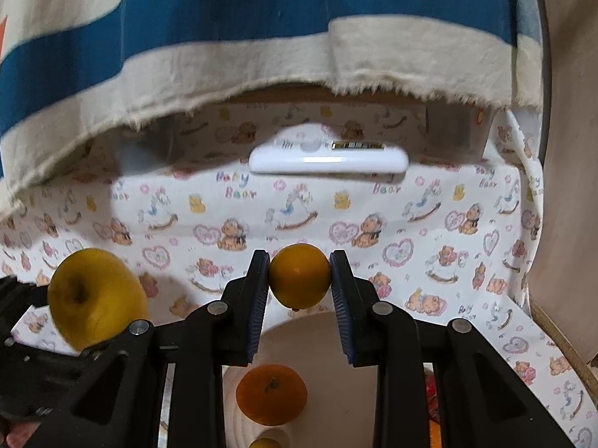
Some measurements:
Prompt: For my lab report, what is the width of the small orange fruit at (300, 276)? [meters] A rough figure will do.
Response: Just about 0.03 m.

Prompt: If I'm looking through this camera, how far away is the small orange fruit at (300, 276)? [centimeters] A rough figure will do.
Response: Looks like 11 cm.

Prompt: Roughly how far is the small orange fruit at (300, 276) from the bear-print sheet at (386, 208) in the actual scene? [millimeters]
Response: Roughly 161 mm in a straight line.

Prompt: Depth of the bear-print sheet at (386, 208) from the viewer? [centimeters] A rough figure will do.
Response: Approximately 24 cm.

